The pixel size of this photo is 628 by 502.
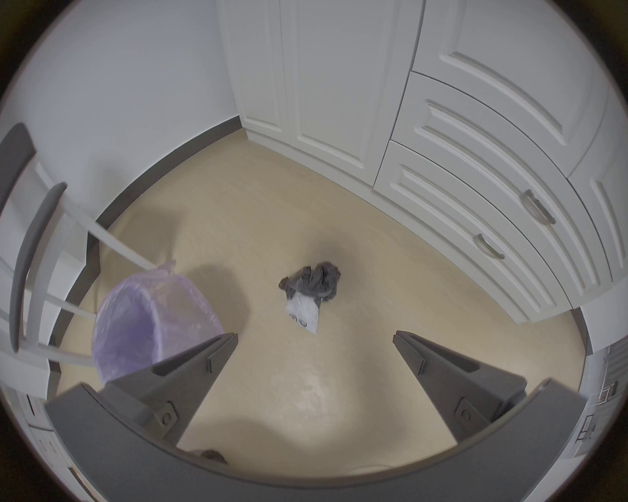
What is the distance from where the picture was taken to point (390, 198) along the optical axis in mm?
508

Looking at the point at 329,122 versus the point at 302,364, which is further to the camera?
the point at 329,122

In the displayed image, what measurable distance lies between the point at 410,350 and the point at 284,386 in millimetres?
409

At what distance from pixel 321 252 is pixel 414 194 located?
1.086 feet

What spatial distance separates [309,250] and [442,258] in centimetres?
47.1

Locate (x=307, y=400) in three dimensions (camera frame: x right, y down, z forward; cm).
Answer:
(-1.6, 36.4, 32.9)

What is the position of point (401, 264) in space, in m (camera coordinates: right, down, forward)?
(0.280, 0.040, 0.500)

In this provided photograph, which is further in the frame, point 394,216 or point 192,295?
point 394,216

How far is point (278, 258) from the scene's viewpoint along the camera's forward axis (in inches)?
19.97

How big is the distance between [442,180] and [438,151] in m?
0.074

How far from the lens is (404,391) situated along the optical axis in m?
0.329

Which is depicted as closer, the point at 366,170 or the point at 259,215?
the point at 366,170

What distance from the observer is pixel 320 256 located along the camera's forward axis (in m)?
0.512

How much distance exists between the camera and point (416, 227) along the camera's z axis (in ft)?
1.724

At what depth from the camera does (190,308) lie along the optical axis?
0.815 feet

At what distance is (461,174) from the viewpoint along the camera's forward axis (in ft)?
0.970

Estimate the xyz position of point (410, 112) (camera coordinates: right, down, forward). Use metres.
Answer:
(0.223, -0.318, 0.286)

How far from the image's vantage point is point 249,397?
32.5 cm

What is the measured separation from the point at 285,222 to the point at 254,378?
0.478 meters

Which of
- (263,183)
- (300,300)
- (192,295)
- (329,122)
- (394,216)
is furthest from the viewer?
(263,183)

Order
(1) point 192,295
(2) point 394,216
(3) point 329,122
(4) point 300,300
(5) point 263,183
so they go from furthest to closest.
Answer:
1. (5) point 263,183
2. (2) point 394,216
3. (3) point 329,122
4. (4) point 300,300
5. (1) point 192,295

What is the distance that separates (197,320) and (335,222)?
1.577 feet

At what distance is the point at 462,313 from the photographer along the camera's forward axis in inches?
16.42
